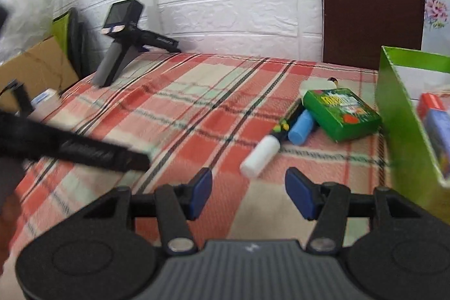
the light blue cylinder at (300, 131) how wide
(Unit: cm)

1.8

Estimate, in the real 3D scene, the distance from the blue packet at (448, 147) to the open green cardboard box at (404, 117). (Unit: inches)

1.8

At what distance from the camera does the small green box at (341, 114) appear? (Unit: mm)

207

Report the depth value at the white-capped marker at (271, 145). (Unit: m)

0.207

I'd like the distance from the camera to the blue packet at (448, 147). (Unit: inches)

4.6

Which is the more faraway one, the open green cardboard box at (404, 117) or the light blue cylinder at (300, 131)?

light blue cylinder

